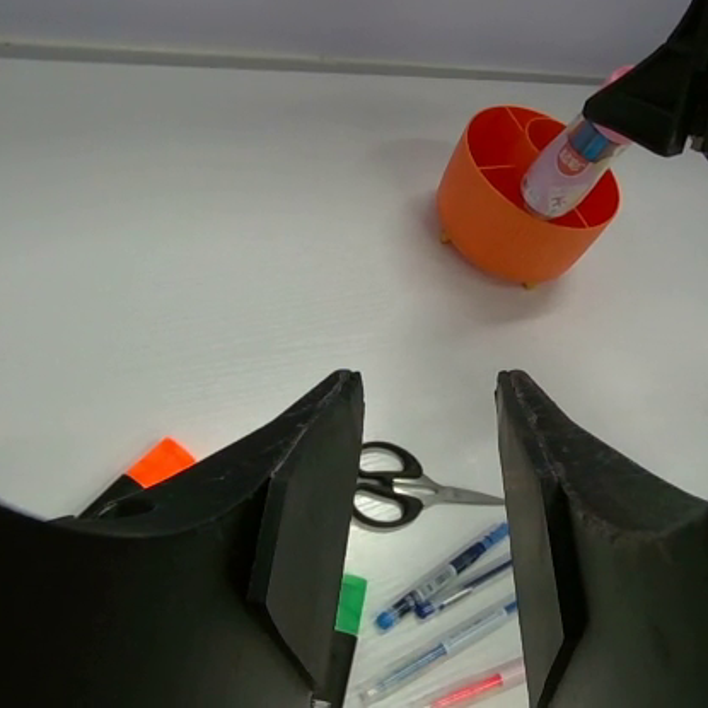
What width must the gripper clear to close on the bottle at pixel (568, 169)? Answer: about 44 mm
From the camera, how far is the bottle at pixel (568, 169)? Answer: about 479 mm
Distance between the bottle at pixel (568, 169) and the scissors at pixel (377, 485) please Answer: about 257 mm
